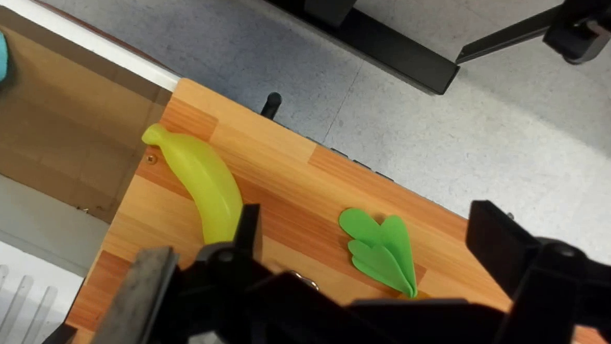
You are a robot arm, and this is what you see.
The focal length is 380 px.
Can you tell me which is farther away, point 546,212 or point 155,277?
point 546,212
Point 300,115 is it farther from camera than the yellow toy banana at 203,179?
yep
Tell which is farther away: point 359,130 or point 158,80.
point 359,130
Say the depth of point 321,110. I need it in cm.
around 82.5 centimeters
